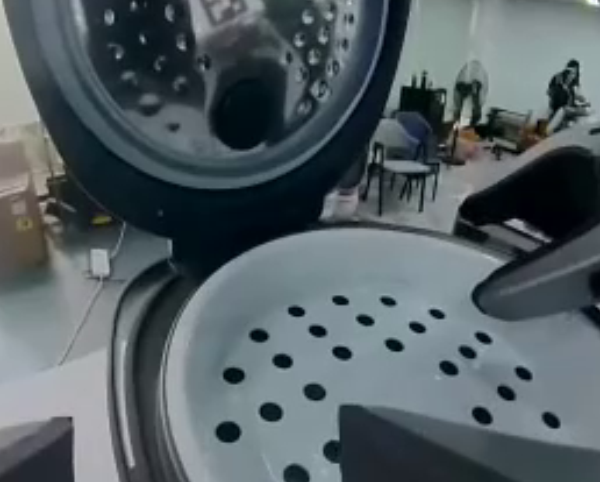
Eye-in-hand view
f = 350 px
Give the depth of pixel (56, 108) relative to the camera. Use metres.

Maybe 0.13 m.

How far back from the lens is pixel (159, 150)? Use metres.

Pixel (159, 150) sits about 0.18 m away.

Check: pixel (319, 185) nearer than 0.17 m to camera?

no

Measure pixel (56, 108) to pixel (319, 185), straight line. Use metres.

Roughly 0.18 m.

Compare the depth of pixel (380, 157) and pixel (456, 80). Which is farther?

Pixel (456, 80) is further away.

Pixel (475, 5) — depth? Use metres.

4.48 m.

